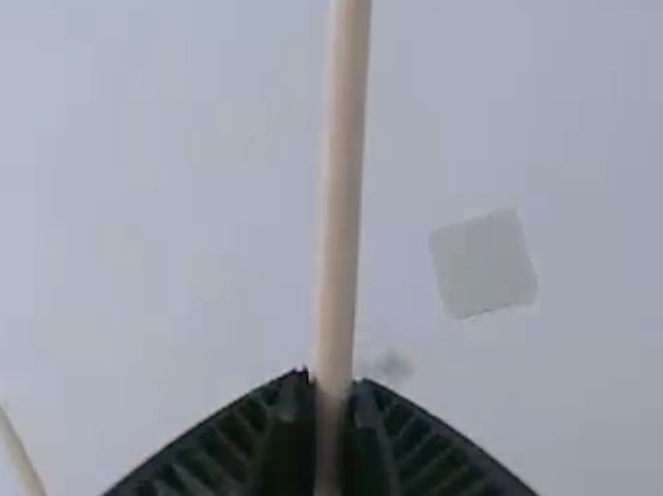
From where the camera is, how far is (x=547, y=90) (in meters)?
0.39

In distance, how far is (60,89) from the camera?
46.0 cm

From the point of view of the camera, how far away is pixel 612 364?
1.272ft

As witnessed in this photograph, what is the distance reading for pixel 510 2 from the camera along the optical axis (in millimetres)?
392

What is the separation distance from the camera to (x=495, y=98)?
0.40 metres

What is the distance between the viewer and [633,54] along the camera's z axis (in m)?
0.38

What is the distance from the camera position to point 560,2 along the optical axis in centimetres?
38.5

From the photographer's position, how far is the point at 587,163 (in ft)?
1.26
